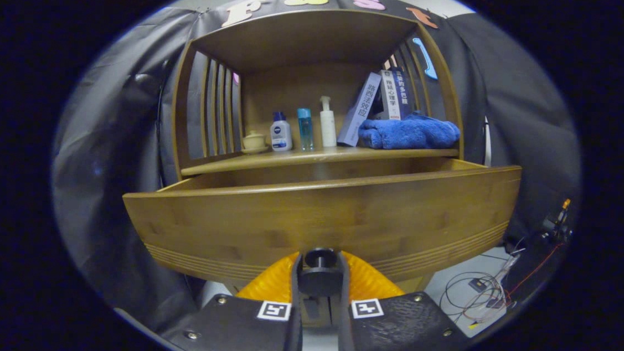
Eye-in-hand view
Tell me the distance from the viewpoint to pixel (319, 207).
~15.1 centimetres
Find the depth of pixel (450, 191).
~14.1 centimetres
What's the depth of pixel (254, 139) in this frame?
~59.6 centimetres
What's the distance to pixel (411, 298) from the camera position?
~5.9 centimetres
